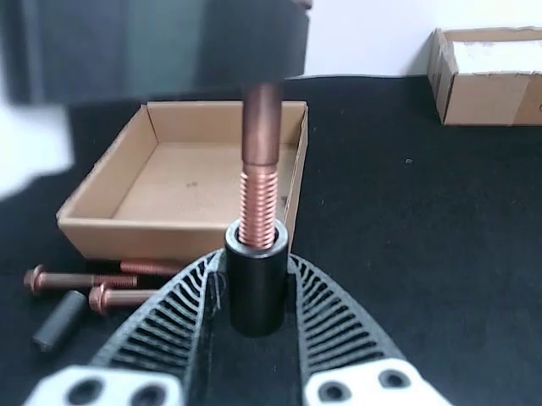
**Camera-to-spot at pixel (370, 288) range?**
24.6 cm.

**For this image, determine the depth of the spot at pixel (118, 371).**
7.8 cm.

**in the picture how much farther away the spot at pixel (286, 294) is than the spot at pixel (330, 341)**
3.2 cm.

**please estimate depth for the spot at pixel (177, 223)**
24.6 cm.

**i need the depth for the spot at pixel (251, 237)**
10.8 cm.

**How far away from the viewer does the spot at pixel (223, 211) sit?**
31.6 cm.

